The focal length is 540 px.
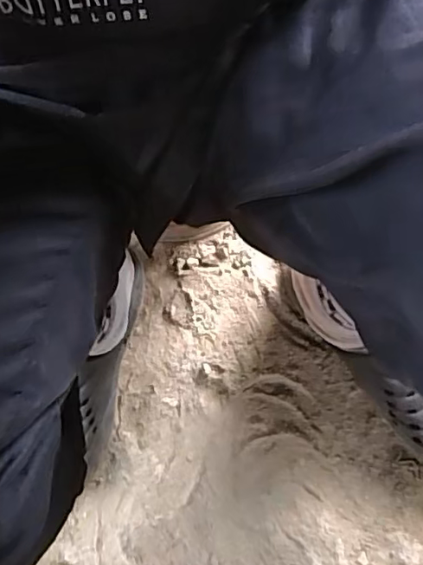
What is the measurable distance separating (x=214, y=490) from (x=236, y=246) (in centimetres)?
25.6

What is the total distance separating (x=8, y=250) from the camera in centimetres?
27.5

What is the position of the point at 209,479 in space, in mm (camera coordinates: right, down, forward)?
(-2, 199, 545)

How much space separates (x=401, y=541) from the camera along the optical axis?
50.3cm

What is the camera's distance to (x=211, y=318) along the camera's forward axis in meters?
0.591

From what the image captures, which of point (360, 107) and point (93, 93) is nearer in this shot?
point (360, 107)

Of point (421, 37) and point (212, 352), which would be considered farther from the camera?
point (212, 352)

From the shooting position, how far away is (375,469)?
1.736 feet

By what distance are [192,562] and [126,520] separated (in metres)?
0.075

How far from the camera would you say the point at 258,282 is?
59.5cm

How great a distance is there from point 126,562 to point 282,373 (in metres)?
0.235

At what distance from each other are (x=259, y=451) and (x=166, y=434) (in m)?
0.097

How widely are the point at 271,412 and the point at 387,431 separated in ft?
0.381

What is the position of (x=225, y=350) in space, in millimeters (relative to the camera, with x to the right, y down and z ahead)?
(15, 73, 580)

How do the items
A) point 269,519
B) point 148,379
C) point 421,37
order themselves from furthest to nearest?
point 148,379
point 269,519
point 421,37

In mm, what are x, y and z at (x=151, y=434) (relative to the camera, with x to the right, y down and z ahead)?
(-62, 158, 562)

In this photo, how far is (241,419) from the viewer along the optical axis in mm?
557

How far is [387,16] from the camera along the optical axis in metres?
0.235

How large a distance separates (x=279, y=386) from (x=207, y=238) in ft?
0.589

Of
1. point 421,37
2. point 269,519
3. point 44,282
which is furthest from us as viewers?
point 269,519

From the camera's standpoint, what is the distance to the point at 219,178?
0.337m

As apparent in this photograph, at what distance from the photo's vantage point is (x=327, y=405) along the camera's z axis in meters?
0.549

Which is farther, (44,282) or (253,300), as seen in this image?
(253,300)
